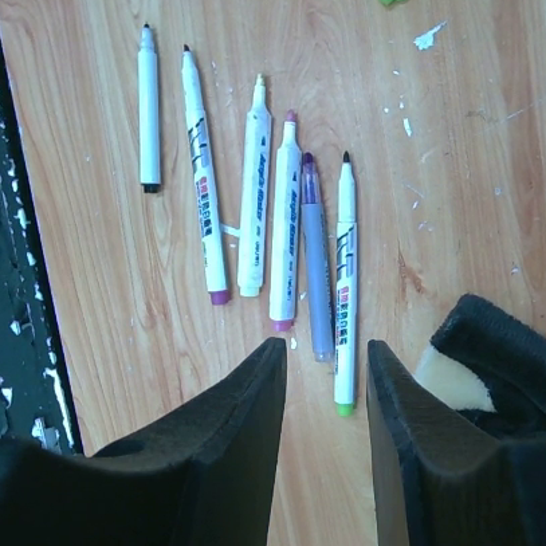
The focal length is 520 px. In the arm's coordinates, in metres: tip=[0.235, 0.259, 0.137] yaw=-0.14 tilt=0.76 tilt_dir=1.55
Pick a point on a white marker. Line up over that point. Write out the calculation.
White marker: pixel (258, 134)
Where the gripper would land: (363, 296)
Gap right in the picture ≈ -0.052 m
Gap up in the picture ≈ 0.082 m
Picture right, in the arm's axes = (cos(yaw), sin(yaw)) = (cos(-0.14), sin(-0.14)) = (0.990, -0.140)
Picture up, in the arm's axes = (-sin(yaw), cos(yaw)) = (0.140, 0.990)
Move = gap right × picture right + gap up × picture up = -0.052 × (0.990, -0.140) + 0.082 × (0.140, 0.990) = (-0.040, 0.088) m
Target = tip + move = (0.235, 0.259) + (-0.040, 0.088) = (0.195, 0.347) m
Distance to move = √((-0.040)² + 0.088²) = 0.097 m
Lined up to begin with (within 0.02 m)? 0.097 ≥ 0.02, so no
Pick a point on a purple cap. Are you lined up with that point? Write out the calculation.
Purple cap: pixel (219, 295)
Where the gripper would land: (363, 296)
Gap right in the picture ≈ -0.075 m
Gap up in the picture ≈ 0.001 m
Picture right, in the arm's axes = (cos(yaw), sin(yaw)) = (cos(-0.14), sin(-0.14)) = (0.990, -0.140)
Picture up, in the arm's axes = (-sin(yaw), cos(yaw)) = (0.140, 0.990)
Move = gap right × picture right + gap up × picture up = -0.075 × (0.990, -0.140) + 0.001 × (0.140, 0.990) = (-0.074, 0.011) m
Target = tip + move = (0.235, 0.259) + (-0.074, 0.011) = (0.161, 0.270) m
Distance to move = √((-0.074)² + 0.011²) = 0.075 m
Lined up (within 0.02 m)? 0.075 ≥ 0.02, so no
